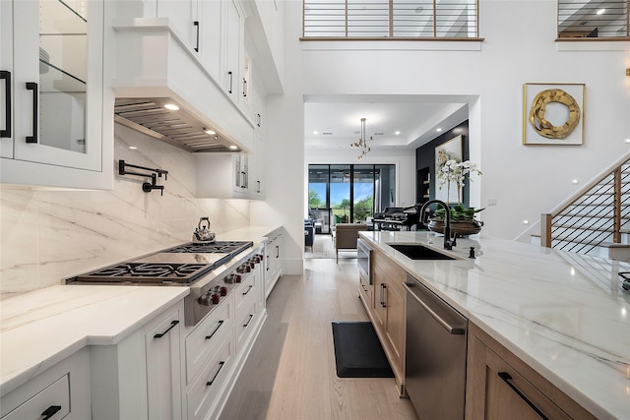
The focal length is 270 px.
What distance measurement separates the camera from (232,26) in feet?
6.82

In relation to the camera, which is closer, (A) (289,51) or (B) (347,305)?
(B) (347,305)

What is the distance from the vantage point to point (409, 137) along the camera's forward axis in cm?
841

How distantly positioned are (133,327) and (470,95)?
17.9ft

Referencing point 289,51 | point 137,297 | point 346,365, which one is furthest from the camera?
point 289,51

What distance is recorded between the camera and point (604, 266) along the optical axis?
4.65 ft

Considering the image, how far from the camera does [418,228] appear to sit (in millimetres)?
7820

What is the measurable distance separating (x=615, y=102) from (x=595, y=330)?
6.17 m

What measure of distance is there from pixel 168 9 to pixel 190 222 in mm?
1608

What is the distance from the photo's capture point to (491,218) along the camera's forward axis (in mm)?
4582

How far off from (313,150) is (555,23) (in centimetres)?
642

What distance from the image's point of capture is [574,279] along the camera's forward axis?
117 centimetres

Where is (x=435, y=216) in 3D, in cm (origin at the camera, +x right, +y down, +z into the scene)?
(121, 7, 269)

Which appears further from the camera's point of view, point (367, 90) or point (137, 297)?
point (367, 90)

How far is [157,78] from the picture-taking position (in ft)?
3.59

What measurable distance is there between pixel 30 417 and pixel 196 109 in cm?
123

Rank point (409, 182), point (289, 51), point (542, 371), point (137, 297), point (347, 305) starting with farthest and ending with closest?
point (409, 182) → point (289, 51) → point (347, 305) → point (137, 297) → point (542, 371)

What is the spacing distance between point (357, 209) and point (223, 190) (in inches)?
318

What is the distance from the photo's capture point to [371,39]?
4520mm

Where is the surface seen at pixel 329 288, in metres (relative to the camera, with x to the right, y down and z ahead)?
(0.21, 1.14, 3.86)

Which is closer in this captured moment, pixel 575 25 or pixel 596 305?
pixel 596 305

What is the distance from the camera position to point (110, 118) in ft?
3.54

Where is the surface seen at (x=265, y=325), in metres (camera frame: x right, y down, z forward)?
(-0.50, 1.15, 2.67)
